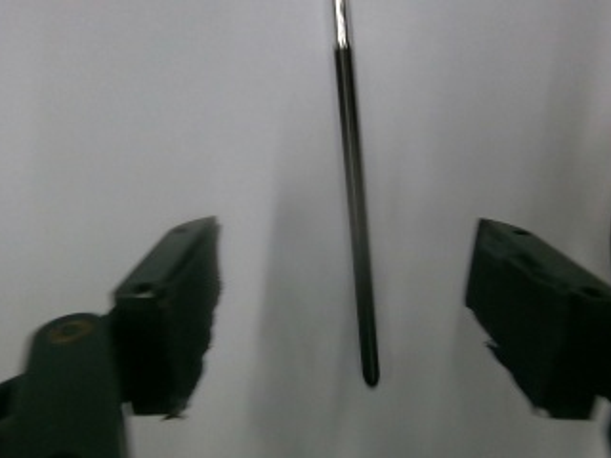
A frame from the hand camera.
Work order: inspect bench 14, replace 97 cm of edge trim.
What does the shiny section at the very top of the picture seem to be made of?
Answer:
It seems to be made of silvery metal.
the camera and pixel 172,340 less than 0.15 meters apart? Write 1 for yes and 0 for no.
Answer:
1
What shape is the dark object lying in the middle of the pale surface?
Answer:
It is a long, thin, straight stick with a rounded lower end.
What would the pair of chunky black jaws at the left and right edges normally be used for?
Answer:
They are normally used for gripping and picking up objects.
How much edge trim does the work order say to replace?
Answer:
The work order says to replace 97 cm of edge trim.
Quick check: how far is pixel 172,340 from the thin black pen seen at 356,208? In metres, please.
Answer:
0.09 meters or so.
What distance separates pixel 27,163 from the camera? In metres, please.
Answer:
Approximately 0.14 meters.
